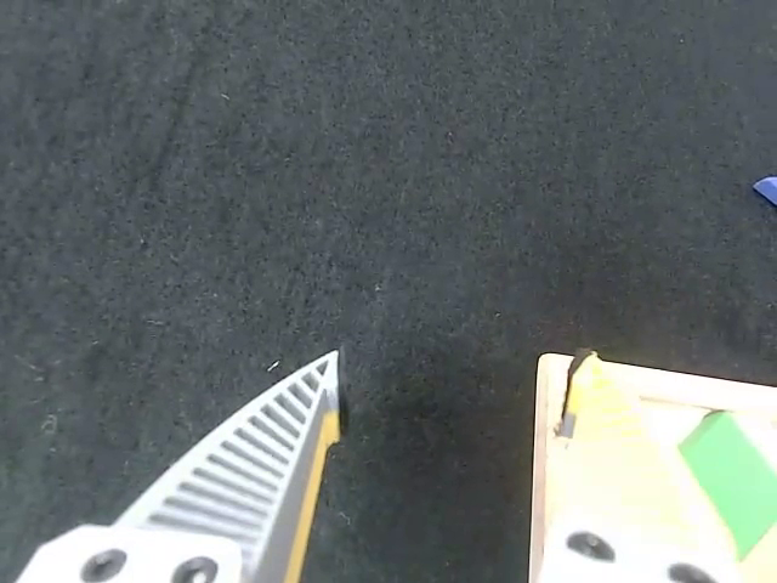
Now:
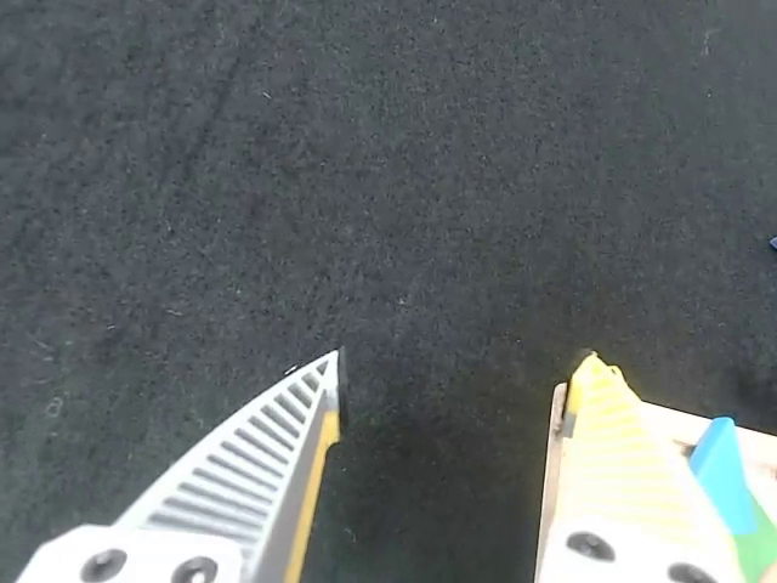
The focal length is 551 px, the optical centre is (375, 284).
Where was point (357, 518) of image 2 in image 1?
[350, 501]
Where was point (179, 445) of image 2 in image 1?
[171, 448]
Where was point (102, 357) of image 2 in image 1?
[90, 372]
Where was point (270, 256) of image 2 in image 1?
[242, 257]
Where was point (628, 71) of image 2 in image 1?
[594, 25]
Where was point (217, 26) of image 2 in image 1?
[170, 32]
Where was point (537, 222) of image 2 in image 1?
[508, 194]
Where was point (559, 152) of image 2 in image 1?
[526, 119]
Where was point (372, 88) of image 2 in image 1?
[330, 76]
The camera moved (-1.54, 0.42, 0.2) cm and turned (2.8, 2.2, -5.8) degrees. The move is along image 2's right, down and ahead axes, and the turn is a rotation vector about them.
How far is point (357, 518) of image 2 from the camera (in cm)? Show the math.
In image 1: (350, 501)
Lens distortion: small
Without the rotation = (350, 501) rotated by (-2.8, -2.2, 5.8) degrees = (304, 529)
Disparity in x = 304 − 357 = -53 px
Pixels from centre = 304 − 375 = -71 px
Depth = (focal length × move right − pixels from centre × move ahead) / disparity = (551 × (-1.54) − (-71) × 0.2) / (-53) = (-848.54 − (-14.2)) / (-53) = -834.34 / (-53) = 15.7 cm
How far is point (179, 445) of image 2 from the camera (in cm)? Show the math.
In image 1: (171, 448)
Lens distortion: small
Without the rotation = (171, 448) rotated by (-2.8, -2.2, 5.8) degrees = (126, 457)
Disparity in x = 126 − 179 = -53 px
Pixels from centre = 126 − 375 = -249 px
Depth = (focal length × move right − pixels from centre × move ahead) / disparity = (551 × (-1.54) − (-249) × 0.2) / (-53) = (-848.54 − (-49.8)) / (-53) = -798.74 / (-53) = 15.1 cm
